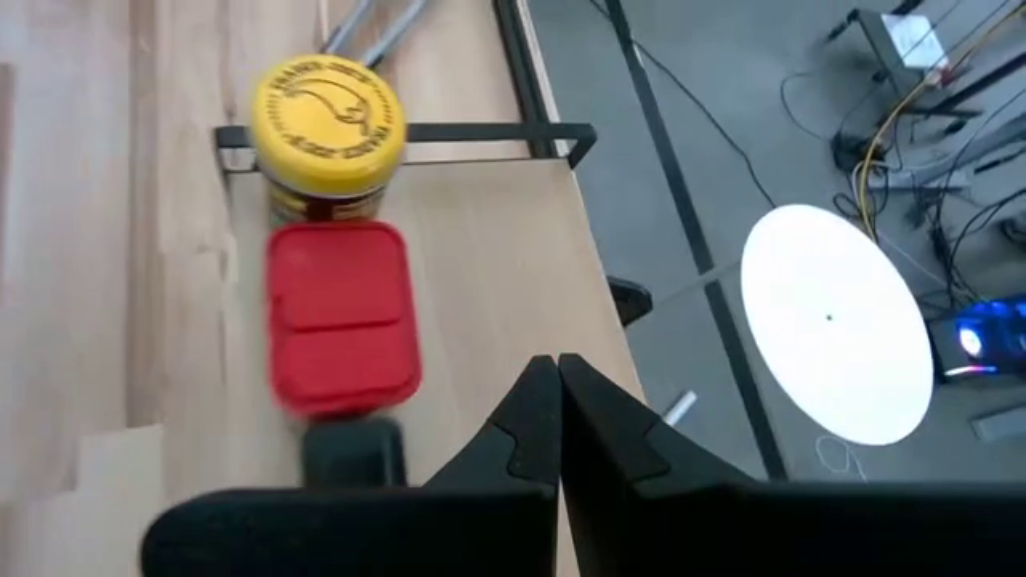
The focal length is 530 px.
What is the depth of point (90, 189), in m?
0.371
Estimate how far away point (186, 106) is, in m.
0.415
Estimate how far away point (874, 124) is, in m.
2.215
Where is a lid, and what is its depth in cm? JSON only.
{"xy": [329, 122], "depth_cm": 16.6}
